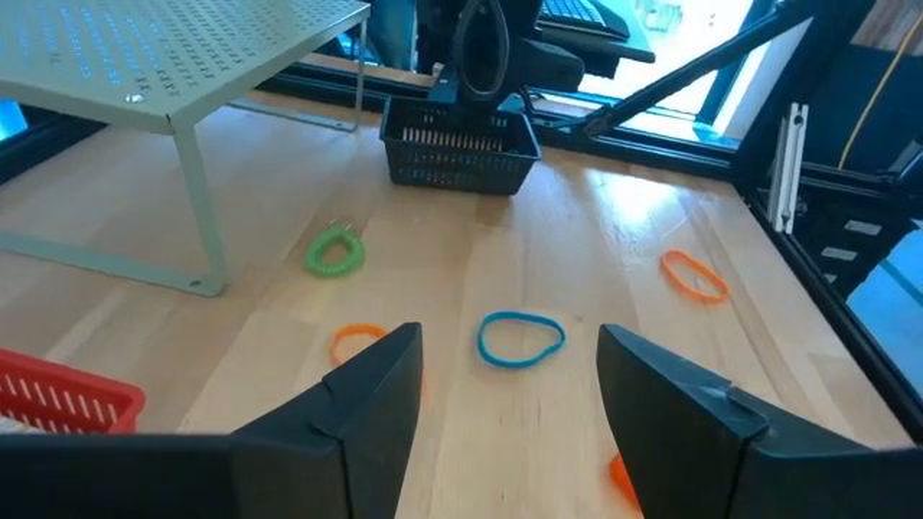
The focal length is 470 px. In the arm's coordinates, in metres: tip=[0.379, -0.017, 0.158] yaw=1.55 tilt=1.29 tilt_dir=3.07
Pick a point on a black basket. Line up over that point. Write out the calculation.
Black basket: at (447, 156)
Spot straight below the gripper: below the image
Offset right in the image ≈ -0.011 m
Offset up in the image ≈ 0.343 m
Image right, in the arm's axes = (cos(yaw), sin(yaw)) = (cos(1.55), sin(1.55)) = (0.021, 1.000)
Image up, in the arm's axes = (-sin(yaw), cos(yaw)) = (-1.000, 0.021)
Move = offset right × image right + offset up × image up = -0.011 × (0.021, 1.000) + 0.343 × (-1.000, 0.021) = (-0.343, -0.004) m
Target = tip + move = (0.379, -0.017) + (-0.343, -0.004) = (0.036, -0.021) m
Length of the move = √((-0.343)² + (-0.004)²) = 0.343 m
Lined up before the move (within 0.02 m)? 0.343 ≥ 0.02, so no
